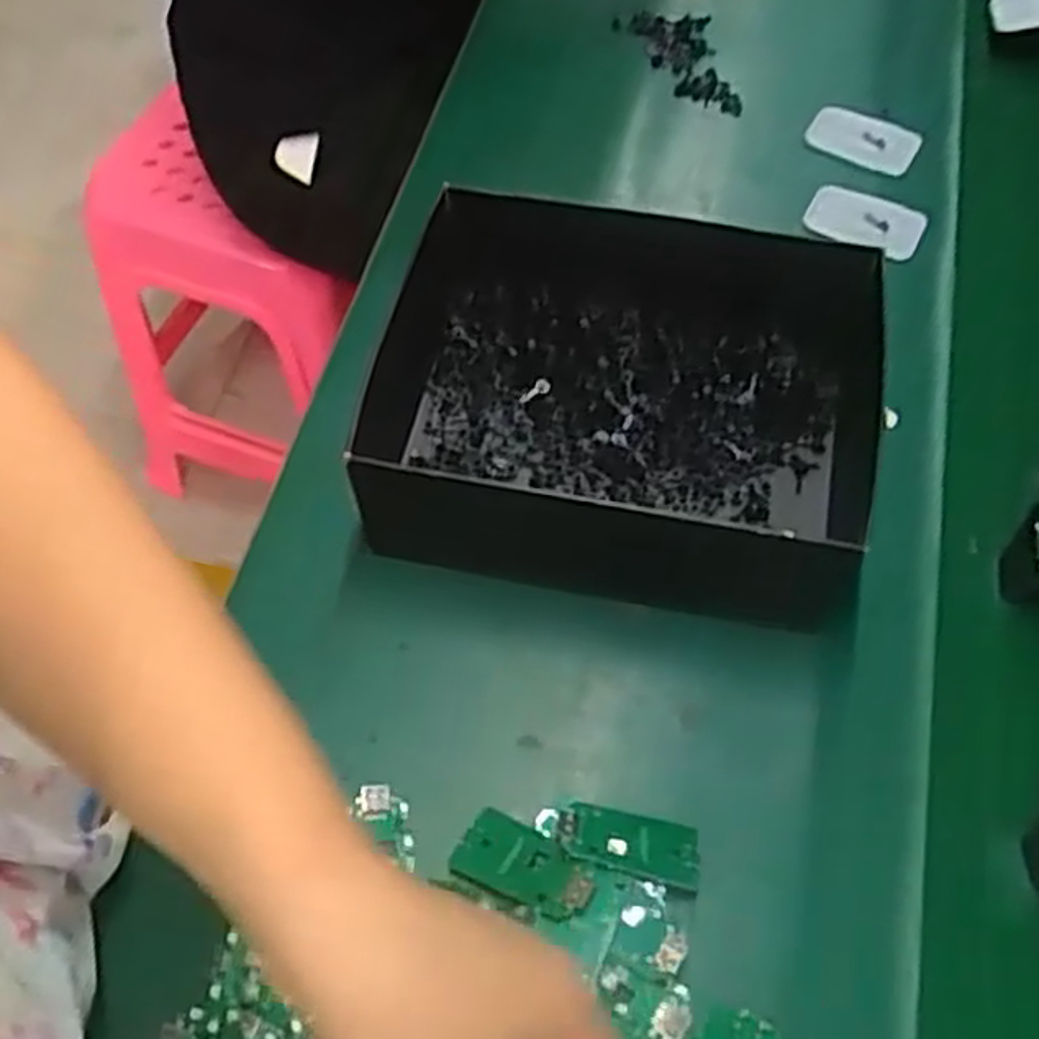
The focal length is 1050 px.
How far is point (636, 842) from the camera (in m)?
0.458
